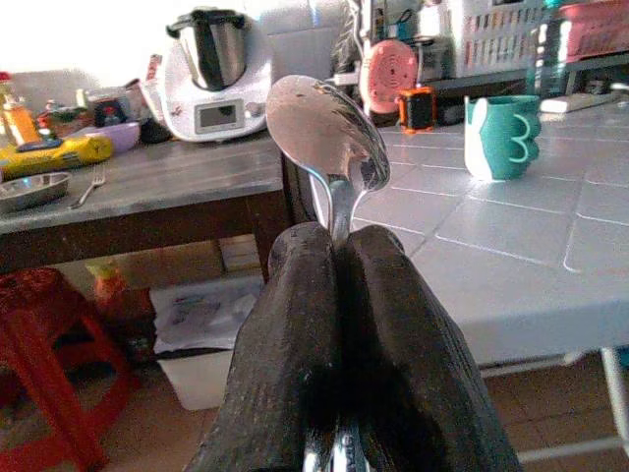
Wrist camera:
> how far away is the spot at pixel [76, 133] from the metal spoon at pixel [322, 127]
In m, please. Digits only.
1.204
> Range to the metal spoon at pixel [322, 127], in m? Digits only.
0.121
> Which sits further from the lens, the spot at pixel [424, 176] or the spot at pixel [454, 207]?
spot at pixel [424, 176]
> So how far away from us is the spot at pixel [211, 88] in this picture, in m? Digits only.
0.988
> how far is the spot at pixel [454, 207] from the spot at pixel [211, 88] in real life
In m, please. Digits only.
0.766
